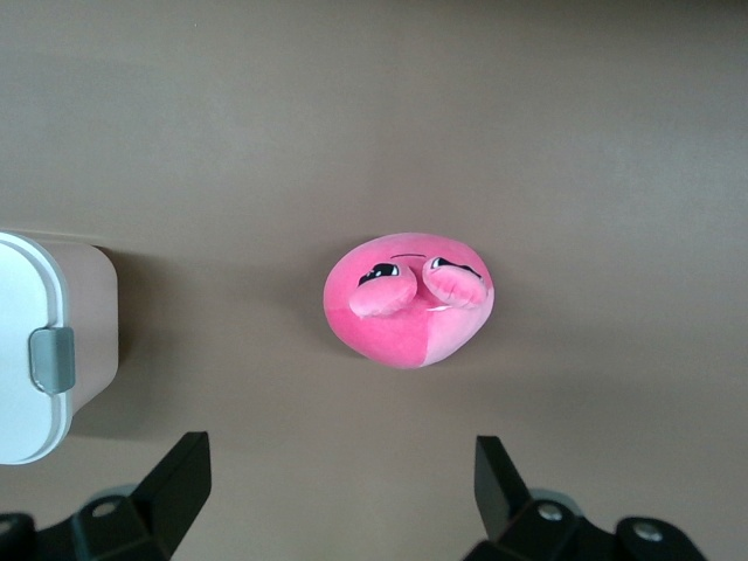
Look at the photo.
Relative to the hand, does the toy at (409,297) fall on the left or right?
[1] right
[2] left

1

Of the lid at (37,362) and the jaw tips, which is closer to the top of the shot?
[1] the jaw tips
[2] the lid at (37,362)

2

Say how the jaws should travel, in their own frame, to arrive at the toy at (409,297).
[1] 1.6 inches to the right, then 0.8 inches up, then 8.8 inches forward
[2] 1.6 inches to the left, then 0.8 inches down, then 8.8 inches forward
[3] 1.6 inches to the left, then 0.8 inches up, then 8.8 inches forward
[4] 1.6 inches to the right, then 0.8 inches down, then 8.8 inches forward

1

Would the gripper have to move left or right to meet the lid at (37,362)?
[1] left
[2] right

1

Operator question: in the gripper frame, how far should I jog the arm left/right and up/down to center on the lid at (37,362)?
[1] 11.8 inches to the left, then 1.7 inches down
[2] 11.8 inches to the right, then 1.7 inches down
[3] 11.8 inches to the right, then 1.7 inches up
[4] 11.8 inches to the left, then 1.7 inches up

1

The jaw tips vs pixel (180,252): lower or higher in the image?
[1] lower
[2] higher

1

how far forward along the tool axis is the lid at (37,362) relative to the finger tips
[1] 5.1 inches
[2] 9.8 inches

2

